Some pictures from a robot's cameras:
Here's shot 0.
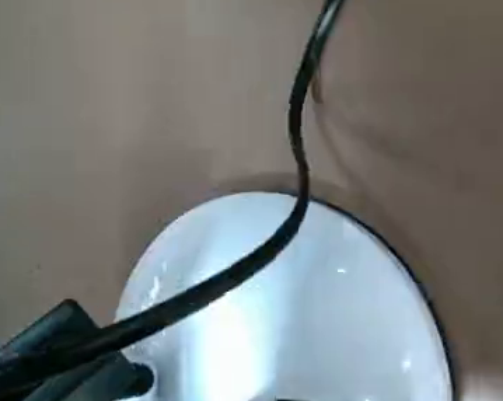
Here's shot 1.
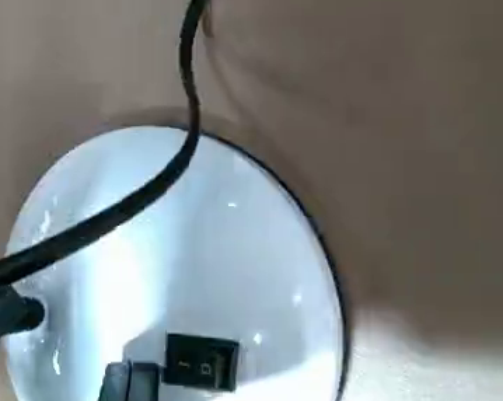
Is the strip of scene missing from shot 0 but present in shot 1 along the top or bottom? Bottom
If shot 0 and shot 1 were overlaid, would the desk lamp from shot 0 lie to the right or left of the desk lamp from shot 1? Right
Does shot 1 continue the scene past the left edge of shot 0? No
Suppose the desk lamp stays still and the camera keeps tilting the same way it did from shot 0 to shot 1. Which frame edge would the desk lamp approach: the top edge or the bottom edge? The top edge
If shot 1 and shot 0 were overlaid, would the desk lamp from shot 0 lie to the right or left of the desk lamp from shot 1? Right
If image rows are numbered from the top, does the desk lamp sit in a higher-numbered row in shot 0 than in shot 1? Yes
